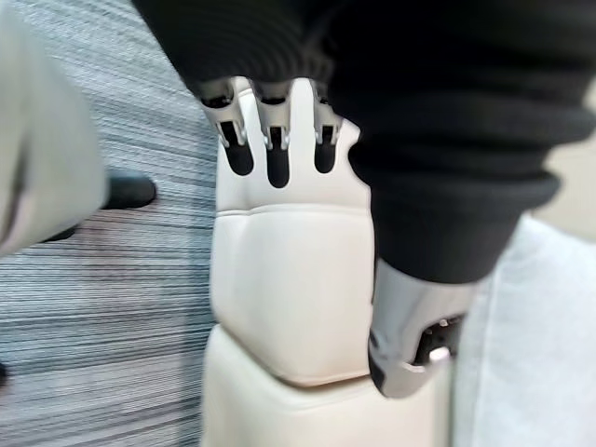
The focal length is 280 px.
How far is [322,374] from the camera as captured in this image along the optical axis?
0.30m

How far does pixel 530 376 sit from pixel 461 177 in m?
0.42

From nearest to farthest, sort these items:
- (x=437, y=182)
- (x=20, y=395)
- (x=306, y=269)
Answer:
(x=437, y=182)
(x=306, y=269)
(x=20, y=395)

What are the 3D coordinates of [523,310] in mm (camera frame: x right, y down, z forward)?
(269, 99, 350)

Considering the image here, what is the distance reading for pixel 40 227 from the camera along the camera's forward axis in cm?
20.1

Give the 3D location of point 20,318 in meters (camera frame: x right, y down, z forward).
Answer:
(-0.448, 0.138, 0.438)

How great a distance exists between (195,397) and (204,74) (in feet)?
2.18

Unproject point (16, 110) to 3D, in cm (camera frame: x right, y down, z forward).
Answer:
(-16.2, -6.7, 15.6)

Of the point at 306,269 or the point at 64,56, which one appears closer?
the point at 306,269

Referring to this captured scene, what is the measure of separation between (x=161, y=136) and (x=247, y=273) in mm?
362

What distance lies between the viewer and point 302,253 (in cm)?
30.1

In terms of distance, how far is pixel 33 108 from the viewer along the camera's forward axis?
0.17 m

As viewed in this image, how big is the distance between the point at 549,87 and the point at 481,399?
1.440 ft

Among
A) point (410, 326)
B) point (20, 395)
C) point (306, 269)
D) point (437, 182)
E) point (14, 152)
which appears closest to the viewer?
point (437, 182)

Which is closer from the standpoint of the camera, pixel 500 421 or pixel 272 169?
pixel 272 169

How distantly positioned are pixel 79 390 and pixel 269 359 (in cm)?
39.6

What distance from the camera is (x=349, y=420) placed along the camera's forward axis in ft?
1.01

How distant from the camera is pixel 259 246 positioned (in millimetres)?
345

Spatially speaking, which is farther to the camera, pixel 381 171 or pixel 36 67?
pixel 36 67

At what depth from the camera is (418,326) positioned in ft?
0.25

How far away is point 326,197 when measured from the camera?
0.30 meters

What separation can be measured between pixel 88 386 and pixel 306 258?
48.3 centimetres

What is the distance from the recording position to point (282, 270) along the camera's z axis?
30.8 cm
